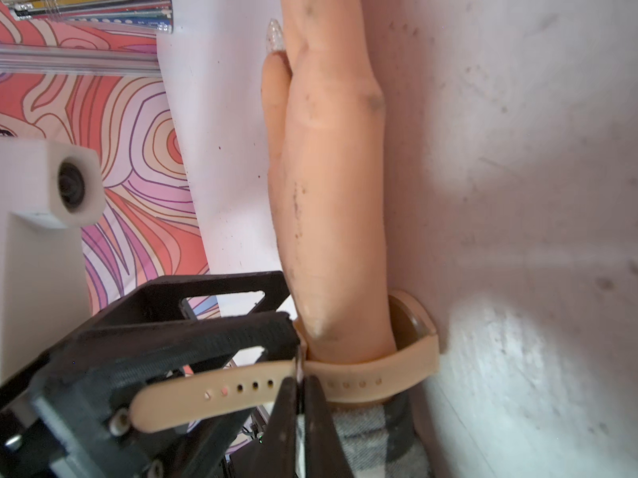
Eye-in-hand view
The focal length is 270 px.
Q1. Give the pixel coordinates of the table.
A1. [537, 207]

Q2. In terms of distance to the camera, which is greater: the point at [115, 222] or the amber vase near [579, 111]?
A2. No amber vase visible.

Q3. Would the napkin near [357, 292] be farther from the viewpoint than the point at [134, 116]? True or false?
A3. Not in the image.

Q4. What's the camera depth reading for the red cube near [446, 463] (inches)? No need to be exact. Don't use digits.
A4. Not visible.

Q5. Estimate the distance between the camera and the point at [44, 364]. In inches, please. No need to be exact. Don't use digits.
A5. Four inches.

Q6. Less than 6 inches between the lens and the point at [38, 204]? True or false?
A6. True.

